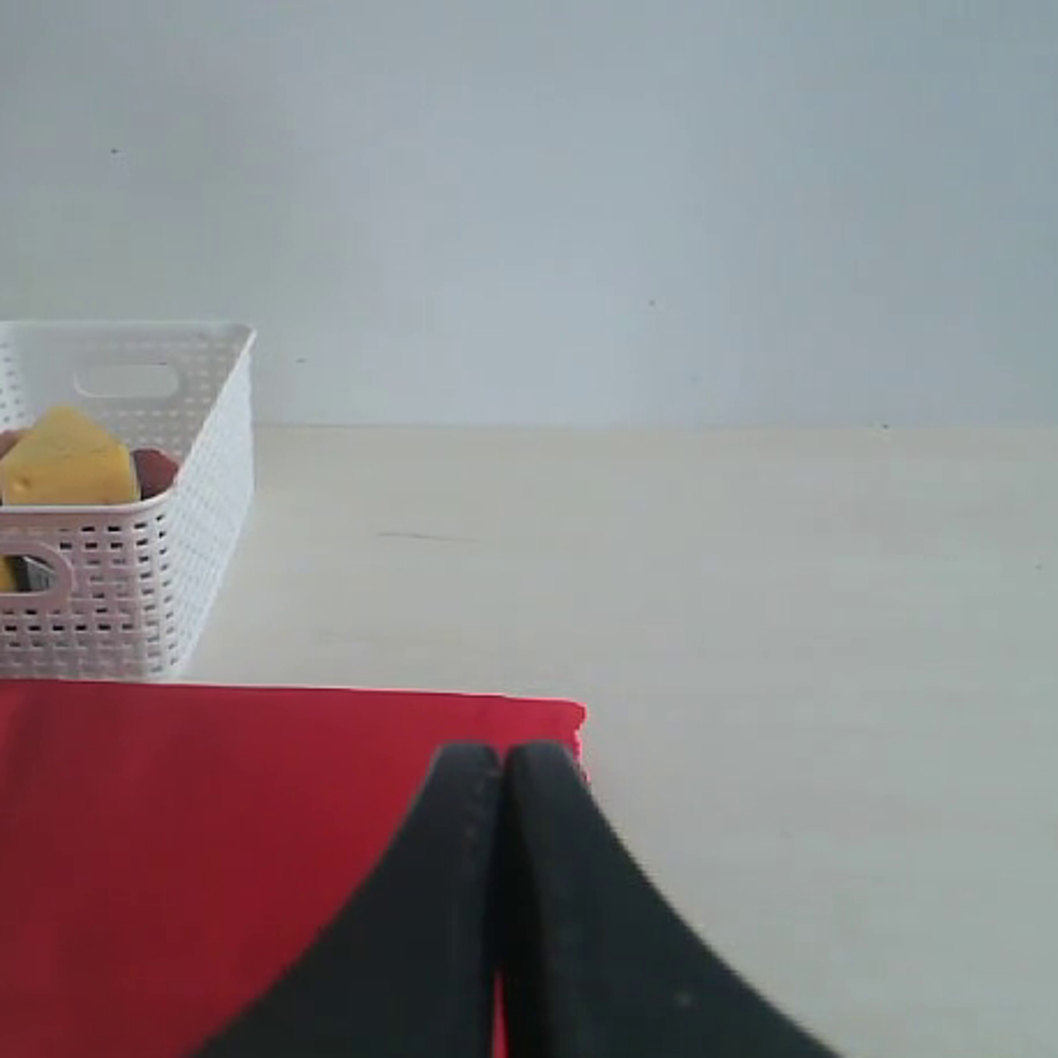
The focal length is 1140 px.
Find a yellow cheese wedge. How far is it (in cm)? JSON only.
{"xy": [65, 460], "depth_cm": 46.6}
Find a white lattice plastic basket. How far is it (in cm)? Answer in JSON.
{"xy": [121, 611], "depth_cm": 44.5}
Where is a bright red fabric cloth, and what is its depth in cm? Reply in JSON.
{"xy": [33, 883], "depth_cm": 36.5}
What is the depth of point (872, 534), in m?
0.58
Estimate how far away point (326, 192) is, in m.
0.64
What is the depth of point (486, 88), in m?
0.61
